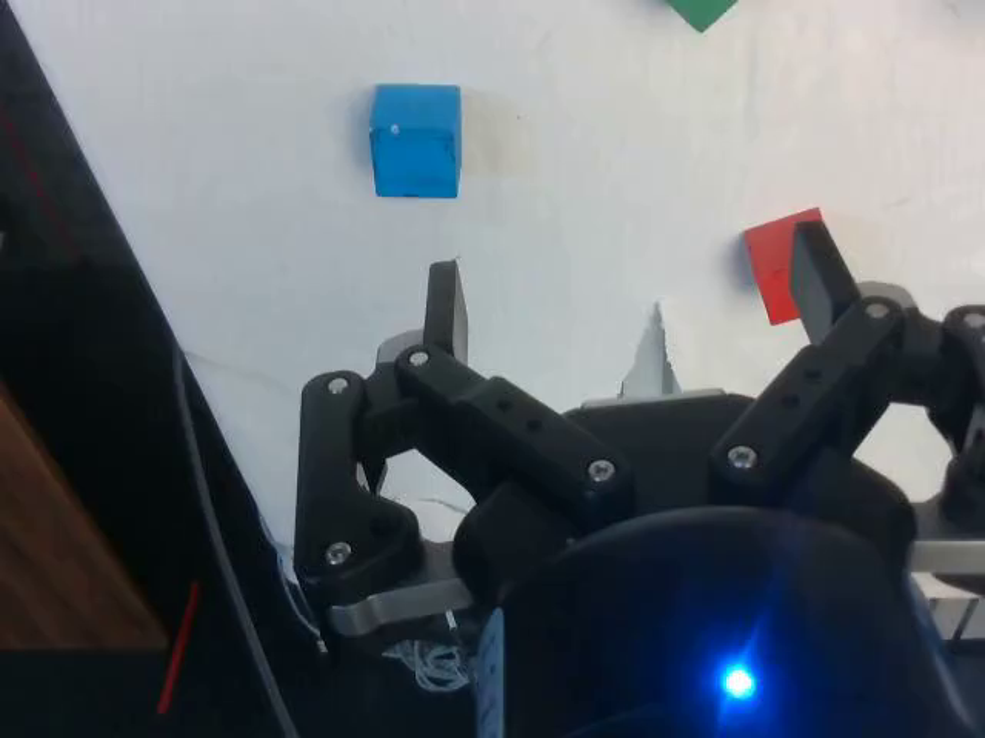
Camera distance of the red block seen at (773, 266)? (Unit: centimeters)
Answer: 62.1 cm.
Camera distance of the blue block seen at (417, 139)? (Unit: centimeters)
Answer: 54.2 cm.
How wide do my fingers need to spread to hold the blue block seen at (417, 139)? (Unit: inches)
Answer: 2.1 in.
